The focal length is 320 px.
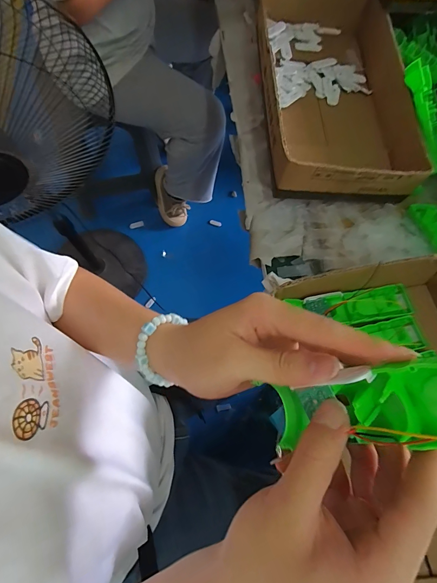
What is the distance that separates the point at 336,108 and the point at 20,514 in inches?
27.26

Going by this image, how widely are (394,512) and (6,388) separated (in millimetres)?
216

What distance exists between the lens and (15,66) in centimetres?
30.4

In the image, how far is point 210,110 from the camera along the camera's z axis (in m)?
0.846

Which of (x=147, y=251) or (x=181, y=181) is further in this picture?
(x=147, y=251)

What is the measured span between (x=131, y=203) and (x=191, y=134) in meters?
0.497

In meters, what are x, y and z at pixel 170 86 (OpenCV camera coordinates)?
(-0.122, -0.511, 0.800)

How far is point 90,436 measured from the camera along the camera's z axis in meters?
0.253

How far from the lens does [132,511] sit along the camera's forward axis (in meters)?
0.320

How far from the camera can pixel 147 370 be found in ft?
0.792

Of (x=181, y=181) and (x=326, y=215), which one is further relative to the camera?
(x=181, y=181)

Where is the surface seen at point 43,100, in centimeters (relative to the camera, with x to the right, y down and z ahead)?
(-19.8, -21.4, 35.1)

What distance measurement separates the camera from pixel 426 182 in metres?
0.542

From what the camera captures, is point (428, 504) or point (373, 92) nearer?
point (428, 504)

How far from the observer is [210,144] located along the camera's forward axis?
0.930 meters

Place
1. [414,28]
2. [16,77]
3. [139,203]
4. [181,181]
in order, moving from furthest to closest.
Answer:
[139,203]
[181,181]
[414,28]
[16,77]

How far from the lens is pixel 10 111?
0.343 metres

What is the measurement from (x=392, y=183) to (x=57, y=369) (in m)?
0.484

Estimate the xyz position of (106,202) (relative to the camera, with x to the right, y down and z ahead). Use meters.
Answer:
(-0.444, -0.346, 1.232)

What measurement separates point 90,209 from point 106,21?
25.69 inches

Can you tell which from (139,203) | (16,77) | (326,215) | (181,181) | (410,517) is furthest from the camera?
(139,203)

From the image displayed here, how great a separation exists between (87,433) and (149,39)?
3.198 ft

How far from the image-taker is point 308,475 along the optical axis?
6.17 inches
